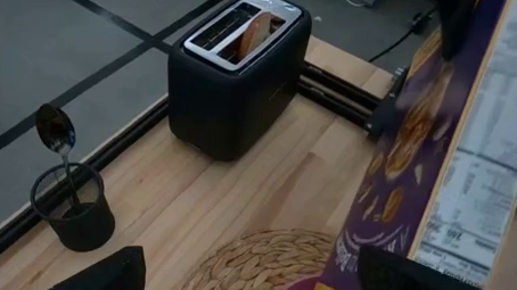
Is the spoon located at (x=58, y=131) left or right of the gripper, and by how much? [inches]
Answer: left by 8.5 in
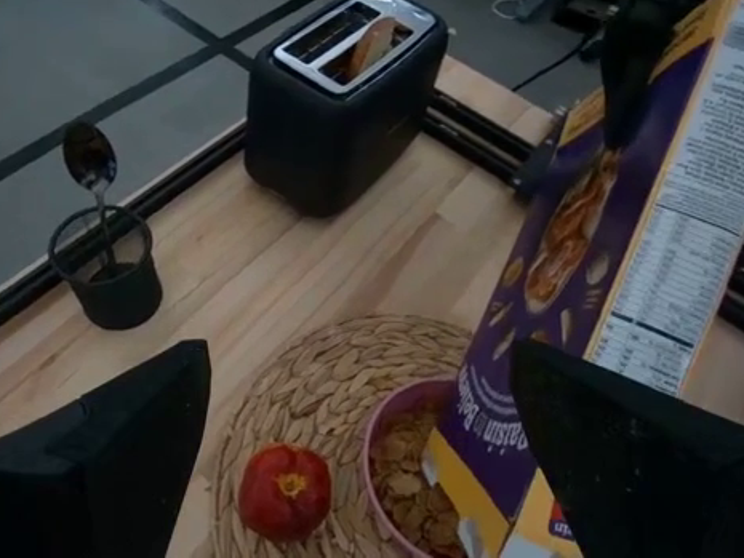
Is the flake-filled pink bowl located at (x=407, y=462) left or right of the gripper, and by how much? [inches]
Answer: right by 2.4 in
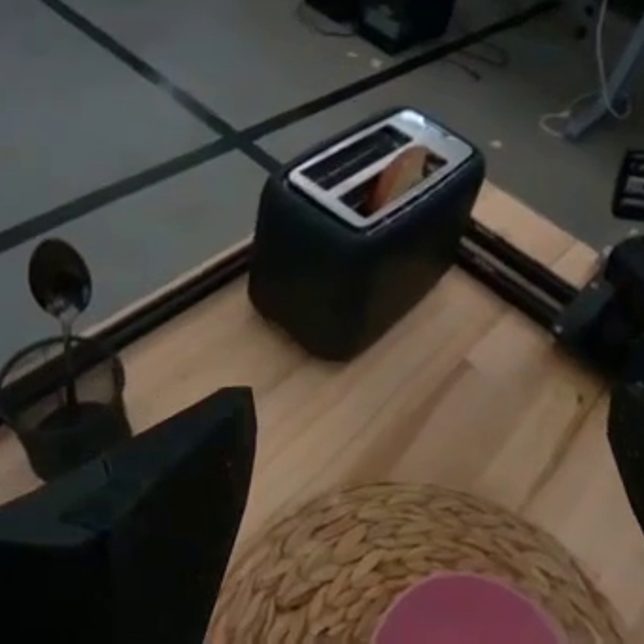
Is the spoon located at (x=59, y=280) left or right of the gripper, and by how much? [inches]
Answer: left by 9.9 in
